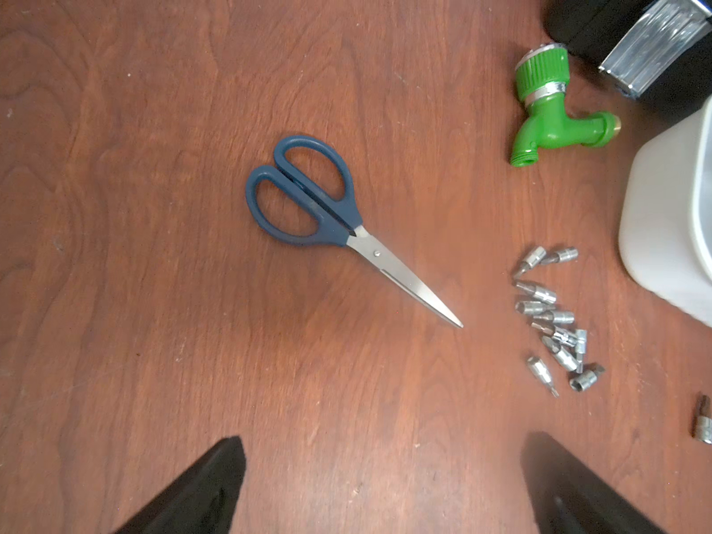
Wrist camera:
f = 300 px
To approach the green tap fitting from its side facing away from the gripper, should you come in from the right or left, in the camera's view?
right

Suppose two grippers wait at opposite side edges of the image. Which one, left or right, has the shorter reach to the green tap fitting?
right

